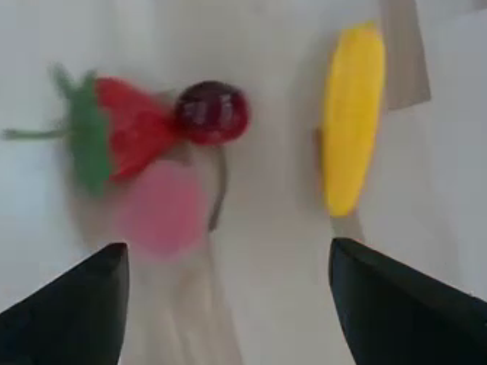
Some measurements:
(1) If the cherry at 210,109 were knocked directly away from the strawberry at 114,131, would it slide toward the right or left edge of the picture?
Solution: right
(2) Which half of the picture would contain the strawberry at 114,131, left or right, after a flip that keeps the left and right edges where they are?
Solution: left
